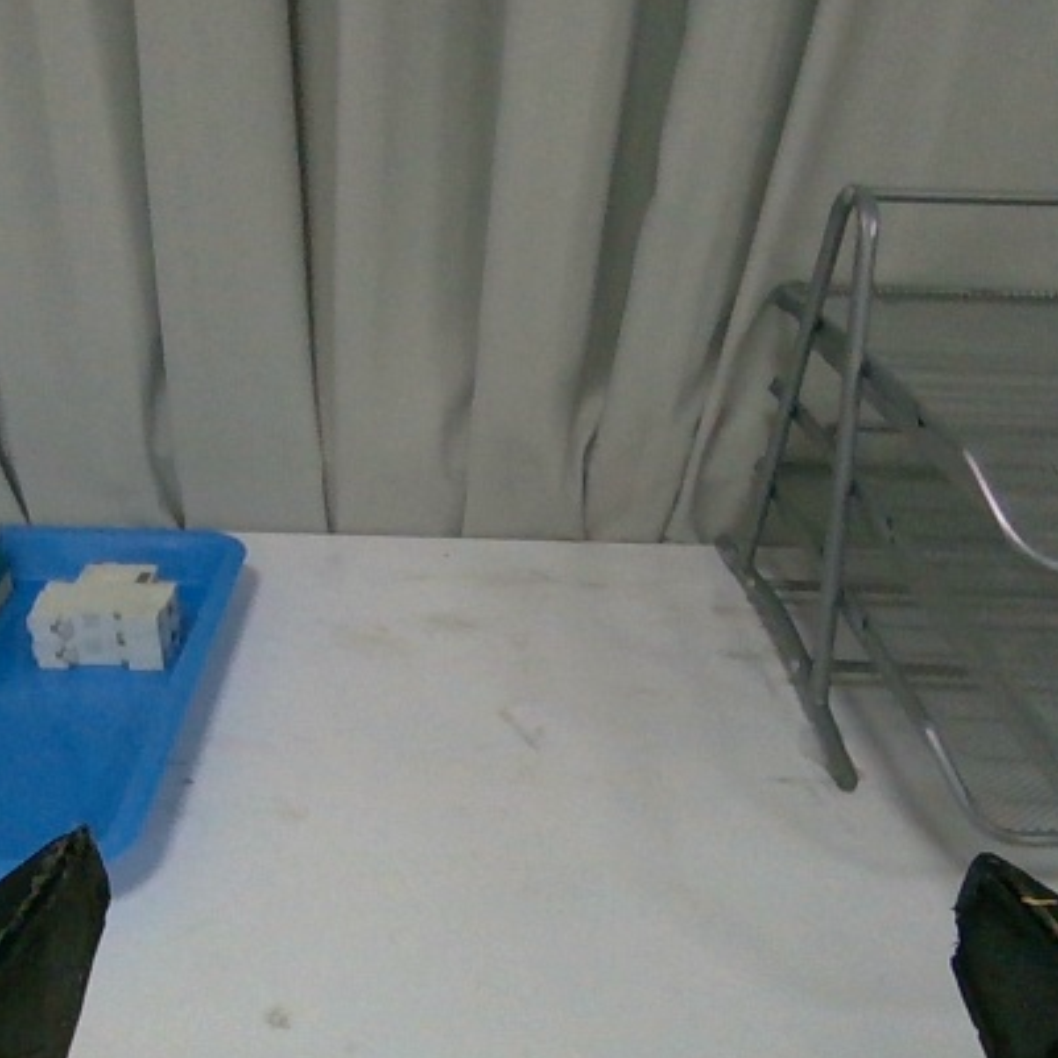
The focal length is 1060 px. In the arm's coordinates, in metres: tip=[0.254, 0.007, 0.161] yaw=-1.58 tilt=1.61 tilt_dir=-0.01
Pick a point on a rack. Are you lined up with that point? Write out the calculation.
Rack: at (1011, 544)
Where the gripper would land, going straight down: below the picture
Offset right in the picture ≈ 0.220 m
Offset up in the picture ≈ 0.289 m
Picture right, in the arm's axes = (cos(yaw), sin(yaw)) = (cos(-1.58), sin(-1.58)) = (-0.009, -1.000)
Picture up, in the arm's axes = (-sin(yaw), cos(yaw)) = (1.000, -0.009)
Move = offset right × picture right + offset up × picture up = 0.220 × (-0.009, -1.000) + 0.289 × (1.000, -0.009) = (0.287, -0.223) m
New position = tip + move = (0.254, 0.007) + (0.287, -0.223) = (0.541, -0.216) m
Distance to move = √(0.287² + (-0.223)²) = 0.363 m
Lined up (within 0.02 m)? 0.363 ≥ 0.02, so no
